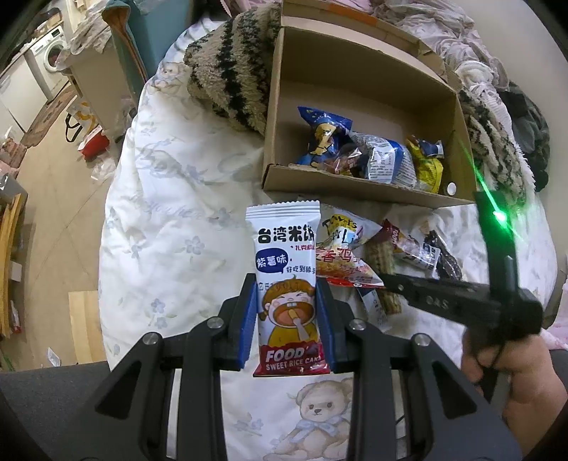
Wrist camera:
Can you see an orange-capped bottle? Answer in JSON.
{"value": false}
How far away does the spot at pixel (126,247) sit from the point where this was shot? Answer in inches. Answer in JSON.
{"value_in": 8.2}
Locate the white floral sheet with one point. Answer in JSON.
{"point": [170, 220]}
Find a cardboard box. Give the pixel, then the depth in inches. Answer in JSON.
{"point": [355, 184], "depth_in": 7.8}
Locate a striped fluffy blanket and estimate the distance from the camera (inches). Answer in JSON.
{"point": [231, 71], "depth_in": 9.2}
